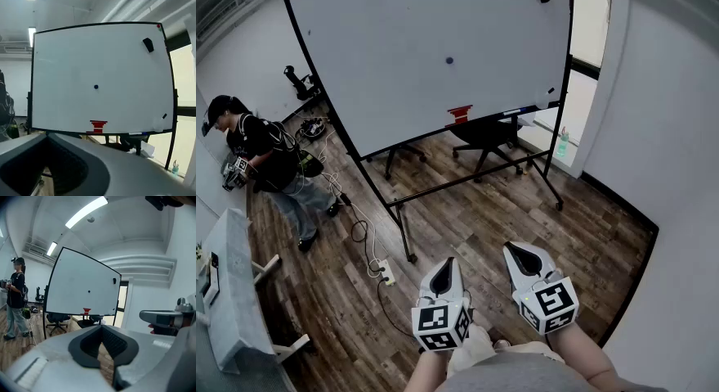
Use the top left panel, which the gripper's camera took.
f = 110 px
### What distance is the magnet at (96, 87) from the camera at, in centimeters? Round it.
86 cm

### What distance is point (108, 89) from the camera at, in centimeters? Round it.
87 cm

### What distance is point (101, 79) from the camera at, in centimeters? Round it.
86 cm

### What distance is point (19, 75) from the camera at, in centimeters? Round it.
360 cm

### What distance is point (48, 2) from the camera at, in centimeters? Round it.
186 cm

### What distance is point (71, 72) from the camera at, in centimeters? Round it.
84 cm

